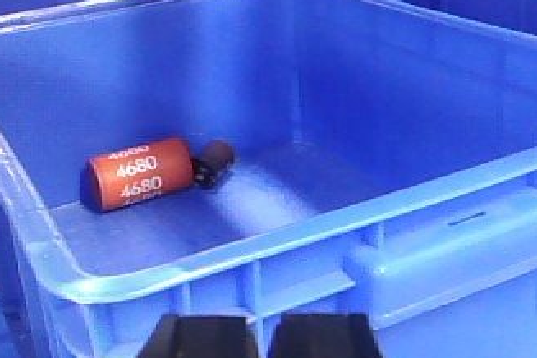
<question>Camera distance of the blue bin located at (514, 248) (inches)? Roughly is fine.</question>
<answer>13 in</answer>
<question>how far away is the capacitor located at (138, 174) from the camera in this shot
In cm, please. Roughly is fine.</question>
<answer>65 cm</answer>
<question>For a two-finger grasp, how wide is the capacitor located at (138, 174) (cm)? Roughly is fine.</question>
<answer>5 cm</answer>
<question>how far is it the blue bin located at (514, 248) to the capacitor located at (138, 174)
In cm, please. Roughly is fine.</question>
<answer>37 cm</answer>
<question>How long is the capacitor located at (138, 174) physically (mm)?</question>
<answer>128 mm</answer>
